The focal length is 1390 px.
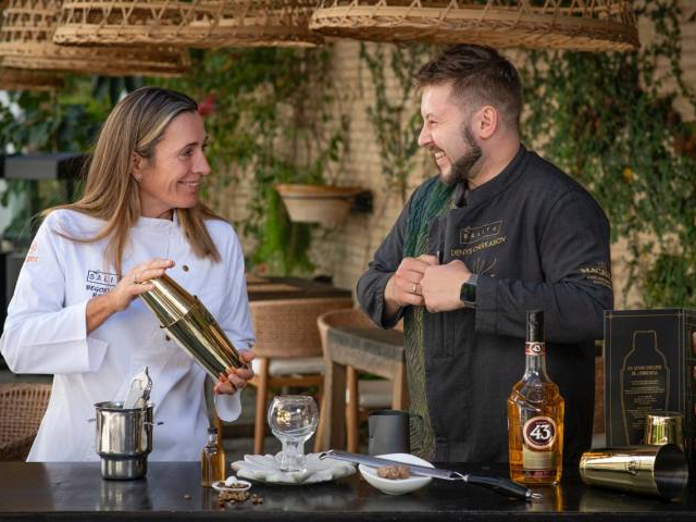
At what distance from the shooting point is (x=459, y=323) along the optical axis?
3.22 meters

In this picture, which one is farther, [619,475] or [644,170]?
[644,170]

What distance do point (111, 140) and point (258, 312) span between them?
9.94ft

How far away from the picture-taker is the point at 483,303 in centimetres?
305

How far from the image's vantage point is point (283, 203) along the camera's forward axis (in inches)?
410

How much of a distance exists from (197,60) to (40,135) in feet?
4.63

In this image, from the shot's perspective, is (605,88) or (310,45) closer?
(310,45)

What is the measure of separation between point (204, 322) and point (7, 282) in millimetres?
6274

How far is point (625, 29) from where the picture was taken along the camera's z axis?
166 inches

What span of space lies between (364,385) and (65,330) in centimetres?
322

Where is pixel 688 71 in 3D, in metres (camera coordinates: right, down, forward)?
(1.50, -0.83, 6.10)

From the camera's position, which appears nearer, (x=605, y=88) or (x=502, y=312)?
(x=502, y=312)

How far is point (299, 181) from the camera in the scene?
10491 millimetres

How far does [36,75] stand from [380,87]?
7.92 feet

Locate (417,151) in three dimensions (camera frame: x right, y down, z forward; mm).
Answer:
(444, -703, 8939)

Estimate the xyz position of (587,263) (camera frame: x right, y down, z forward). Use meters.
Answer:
(0.53, 0.01, 3.09)

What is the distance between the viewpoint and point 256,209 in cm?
1075

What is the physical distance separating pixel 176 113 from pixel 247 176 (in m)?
8.32

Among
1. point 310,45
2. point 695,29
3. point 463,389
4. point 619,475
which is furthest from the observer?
point 695,29

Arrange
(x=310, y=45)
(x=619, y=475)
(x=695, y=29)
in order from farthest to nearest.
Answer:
1. (x=695, y=29)
2. (x=310, y=45)
3. (x=619, y=475)

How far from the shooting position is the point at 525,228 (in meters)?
3.19

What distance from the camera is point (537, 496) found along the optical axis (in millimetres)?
2632

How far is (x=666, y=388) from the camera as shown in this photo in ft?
9.08
